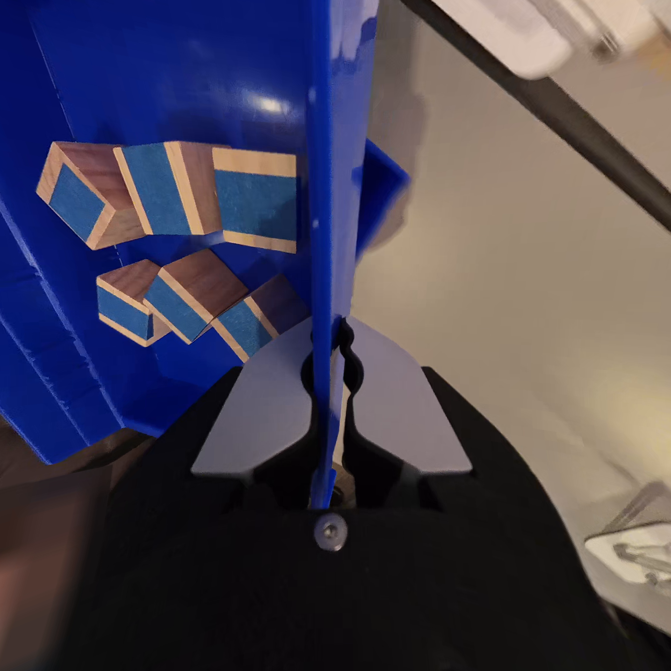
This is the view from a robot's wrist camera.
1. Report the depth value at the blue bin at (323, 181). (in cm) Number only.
6.6
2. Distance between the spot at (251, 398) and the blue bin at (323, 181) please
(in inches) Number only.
2.4
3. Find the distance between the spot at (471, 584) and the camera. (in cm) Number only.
4.4
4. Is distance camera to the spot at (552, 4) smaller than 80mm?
no
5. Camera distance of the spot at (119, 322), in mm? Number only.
187
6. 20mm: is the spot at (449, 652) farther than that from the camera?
yes
